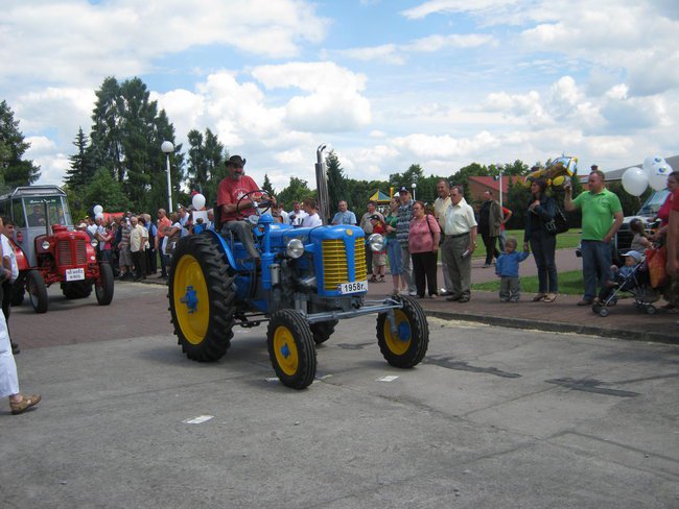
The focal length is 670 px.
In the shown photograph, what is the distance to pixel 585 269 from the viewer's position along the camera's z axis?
10102 mm

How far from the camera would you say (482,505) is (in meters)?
3.65

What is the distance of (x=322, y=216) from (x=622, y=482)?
398cm

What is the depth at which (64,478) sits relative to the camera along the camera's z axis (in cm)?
430

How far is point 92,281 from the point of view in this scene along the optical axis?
49.2ft

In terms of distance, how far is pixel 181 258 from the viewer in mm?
8344

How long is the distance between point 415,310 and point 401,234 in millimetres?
5647

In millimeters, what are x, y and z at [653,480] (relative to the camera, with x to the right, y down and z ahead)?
(1839, 1325, 3924)

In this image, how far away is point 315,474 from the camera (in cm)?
419

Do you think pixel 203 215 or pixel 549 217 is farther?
pixel 203 215

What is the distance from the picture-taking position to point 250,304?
7863 mm

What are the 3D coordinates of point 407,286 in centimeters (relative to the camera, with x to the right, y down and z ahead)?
(134, 62, 1310)

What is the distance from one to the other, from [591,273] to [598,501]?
22.5ft

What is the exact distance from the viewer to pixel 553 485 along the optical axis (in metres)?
3.88

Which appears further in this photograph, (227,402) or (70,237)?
(70,237)

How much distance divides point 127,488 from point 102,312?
32.3 feet

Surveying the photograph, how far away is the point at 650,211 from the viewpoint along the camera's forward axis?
43.2ft

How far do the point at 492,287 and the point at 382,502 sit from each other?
9737mm

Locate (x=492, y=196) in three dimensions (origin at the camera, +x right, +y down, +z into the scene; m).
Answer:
(4.09, -1.55, 17.91)

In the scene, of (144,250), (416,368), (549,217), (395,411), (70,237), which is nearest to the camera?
(395,411)

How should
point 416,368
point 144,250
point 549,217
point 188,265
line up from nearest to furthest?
point 416,368
point 188,265
point 549,217
point 144,250

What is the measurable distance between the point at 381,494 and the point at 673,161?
3741 centimetres

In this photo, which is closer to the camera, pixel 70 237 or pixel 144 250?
pixel 70 237
